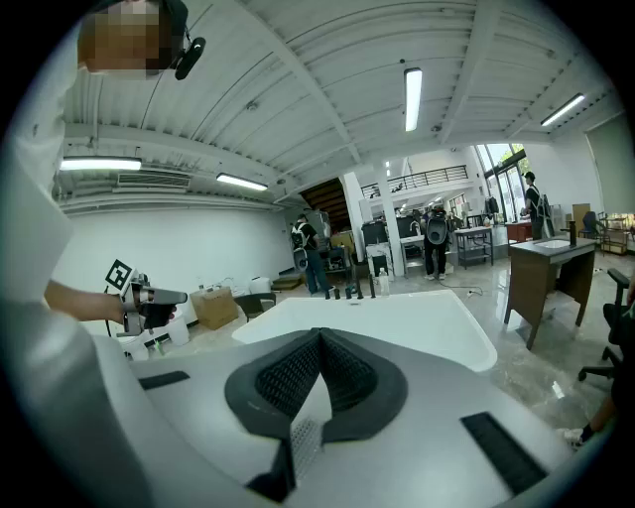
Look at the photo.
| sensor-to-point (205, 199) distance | 2.4 metres |
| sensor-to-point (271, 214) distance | 4.6 metres |
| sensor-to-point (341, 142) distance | 2.4 metres |
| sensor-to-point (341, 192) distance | 4.1 metres |
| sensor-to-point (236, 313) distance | 2.5 metres |
